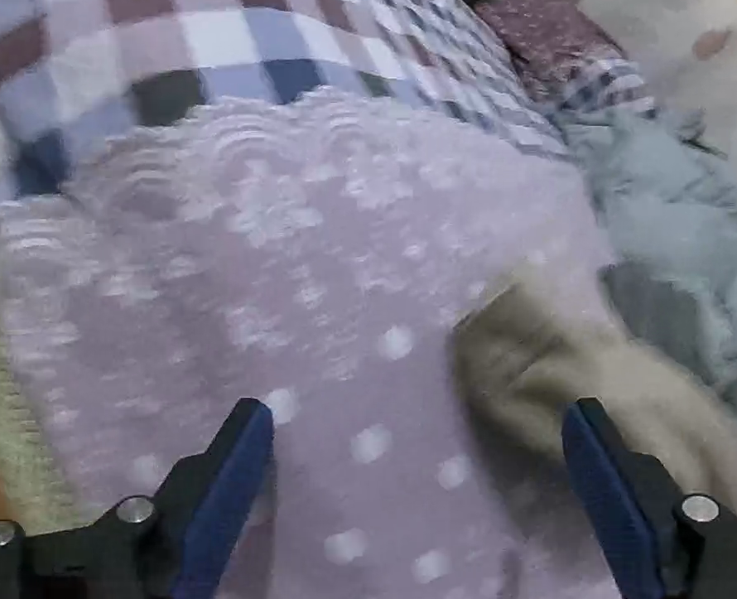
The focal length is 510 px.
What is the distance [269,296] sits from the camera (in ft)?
0.436

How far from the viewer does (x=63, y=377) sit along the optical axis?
11.6 cm

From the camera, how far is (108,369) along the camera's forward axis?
4.68 inches

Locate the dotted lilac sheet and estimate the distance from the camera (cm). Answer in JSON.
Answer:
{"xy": [291, 280], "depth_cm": 13.7}

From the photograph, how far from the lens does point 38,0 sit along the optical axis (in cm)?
12.0

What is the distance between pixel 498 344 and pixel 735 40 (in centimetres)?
149.0

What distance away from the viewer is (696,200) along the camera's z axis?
2.312 ft

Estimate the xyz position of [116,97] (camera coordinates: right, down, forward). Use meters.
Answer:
(-0.073, -0.056, 0.124)

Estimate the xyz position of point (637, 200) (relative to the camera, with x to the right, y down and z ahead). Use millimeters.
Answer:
(394, -144, 665)

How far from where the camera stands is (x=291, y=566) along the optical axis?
0.388 ft

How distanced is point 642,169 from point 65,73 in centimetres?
80.0

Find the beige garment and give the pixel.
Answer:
[556,371]

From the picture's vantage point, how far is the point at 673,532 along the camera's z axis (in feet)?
0.218

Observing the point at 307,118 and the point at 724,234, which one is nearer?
the point at 307,118

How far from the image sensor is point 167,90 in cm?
12.8

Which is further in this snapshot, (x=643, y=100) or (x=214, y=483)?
(x=643, y=100)

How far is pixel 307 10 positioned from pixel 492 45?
1.916 feet

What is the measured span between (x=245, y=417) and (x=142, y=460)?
3.5 cm

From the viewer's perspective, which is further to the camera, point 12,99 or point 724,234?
point 724,234
